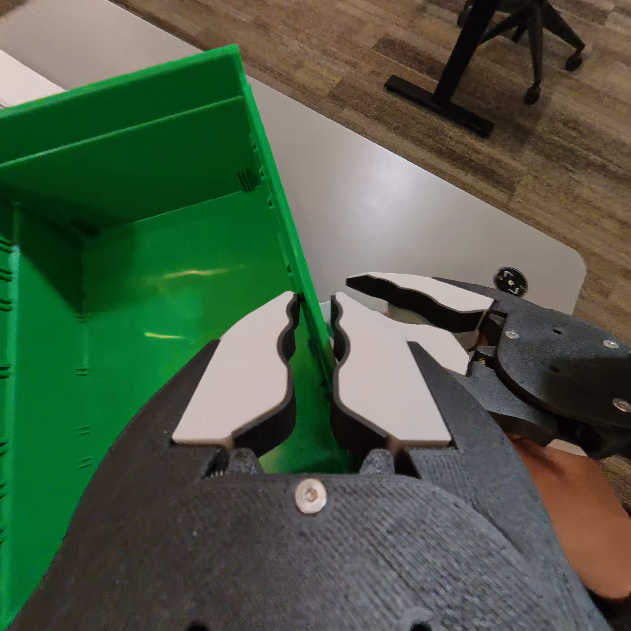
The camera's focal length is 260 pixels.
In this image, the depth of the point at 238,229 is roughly 0.25 m.
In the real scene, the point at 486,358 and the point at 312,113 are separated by 0.34 m, point to point.
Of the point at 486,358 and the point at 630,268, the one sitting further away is the point at 630,268.
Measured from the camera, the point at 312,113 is 0.32 m away.
